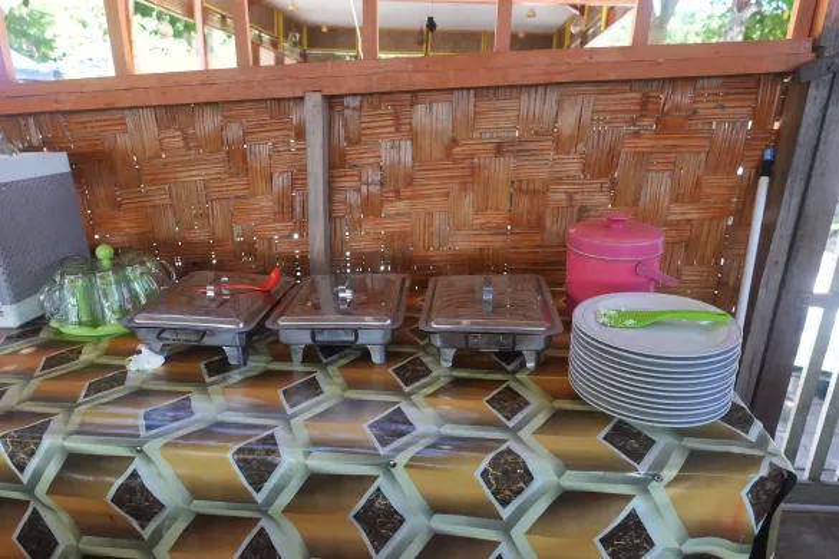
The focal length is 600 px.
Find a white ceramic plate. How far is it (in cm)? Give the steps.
Position in the image: (653, 360)
Endpoints: (571, 343), (736, 360)
Span in pixels = sqrt((736 - 571)**2 + (360 - 343)**2) = 166 px
Physical span ~ 27.6 cm
Distance = focal length * physical span / span in pixels = 600 * 27.6 / 166 = 99.8 cm
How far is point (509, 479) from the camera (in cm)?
98.8
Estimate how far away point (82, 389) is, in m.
1.170
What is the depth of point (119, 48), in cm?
147.7
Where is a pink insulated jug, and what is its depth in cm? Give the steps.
Position in the image: (613, 258)
Endpoints: (565, 271), (663, 245)
Span in pixels = sqrt((663 - 565)**2 + (271 - 245)**2) = 101 px
Physical span ~ 21.2 cm
Distance = focal length * physical span / span in pixels = 600 * 21.2 / 101 = 125.9 cm
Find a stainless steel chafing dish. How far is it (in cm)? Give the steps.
Position in the image: (207, 313)
Endpoints: (126, 327), (293, 284)
Span in pixels = sqrt((293 - 126)**2 + (327 - 284)**2) = 172 px
Physical span ~ 34.6 cm
Distance = focal length * physical span / span in pixels = 600 * 34.6 / 172 = 120.7 cm
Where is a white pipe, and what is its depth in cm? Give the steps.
Position in the image: (753, 238)
Endpoints: (740, 327), (769, 149)
Span in pixels = sqrt((769 - 740)**2 + (327 - 149)**2) = 180 px
Physical span ~ 41.7 cm
Distance = focal length * physical span / span in pixels = 600 * 41.7 / 180 = 139.0 cm
